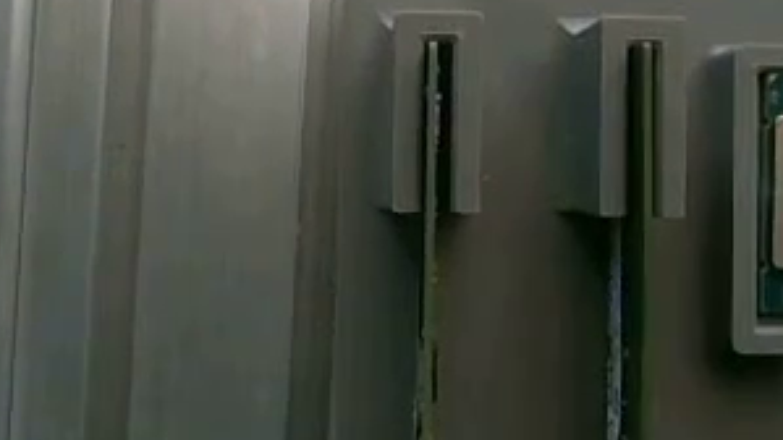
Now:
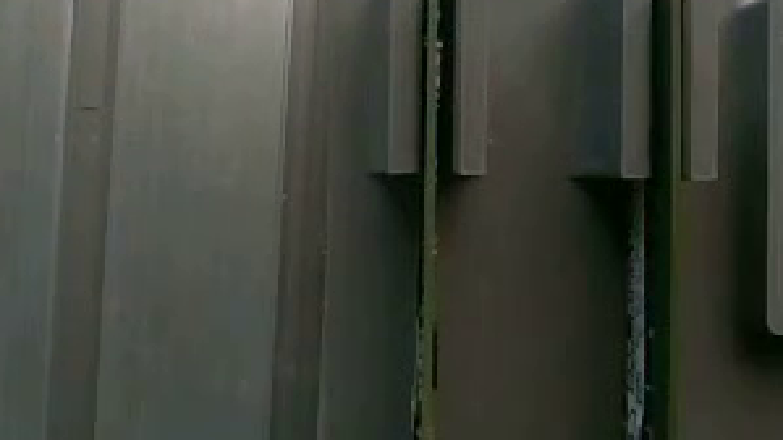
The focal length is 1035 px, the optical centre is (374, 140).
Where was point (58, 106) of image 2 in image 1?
[94, 145]
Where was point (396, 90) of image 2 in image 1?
[399, 136]
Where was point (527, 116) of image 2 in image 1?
[518, 155]
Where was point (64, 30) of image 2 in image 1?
[99, 76]
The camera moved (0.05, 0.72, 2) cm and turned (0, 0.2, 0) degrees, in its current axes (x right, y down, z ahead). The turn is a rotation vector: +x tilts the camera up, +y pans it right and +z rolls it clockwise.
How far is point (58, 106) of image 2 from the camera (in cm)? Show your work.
Same point in image 1: (94, 145)
Lens distortion: small
With the camera's turn undone = (94, 145) rotated by (0, -0.2, 0) degrees = (90, 145)
Parallax in y = 145 - 106 = 39 px
Pixels from centre = 145 - 140 = 5 px
Depth = (focal length · move down - pixels from centre · move ahead) / parallax = (1035 · 0.72 - 5 · 2) / 39 = (745.2 - 10) / 39 = 735.2 / 39 = 18.9 cm
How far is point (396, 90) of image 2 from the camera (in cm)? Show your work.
Same point in image 1: (399, 136)
Lens distortion: small
With the camera's turn undone = (399, 136) rotated by (0, -0.2, 0) degrees = (395, 136)
Parallax in y = 136 - 90 = 46 px
Pixels from centre = 136 - 140 = -4 px
Depth = (focal length · move down - pixels from centre · move ahead) / parallax = (1035 · 0.72 - (-4) · 2) / 46 = (745.2 - (-8)) / 46 = 753.2 / 46 = 16.4 cm
